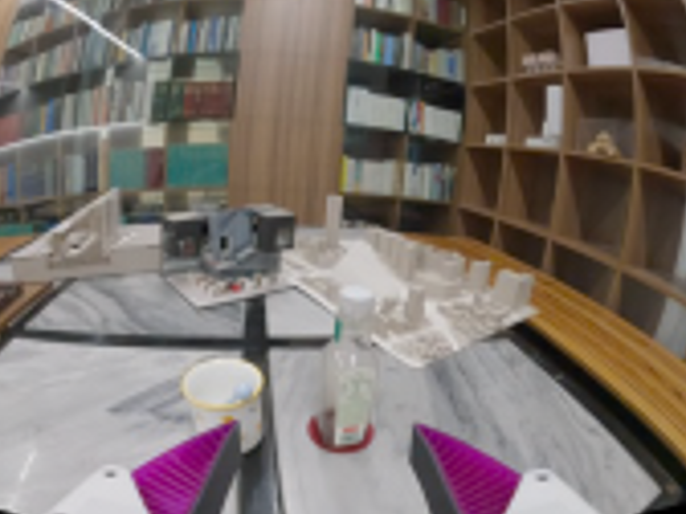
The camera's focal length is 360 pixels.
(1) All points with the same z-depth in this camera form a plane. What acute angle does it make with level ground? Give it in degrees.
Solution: 74
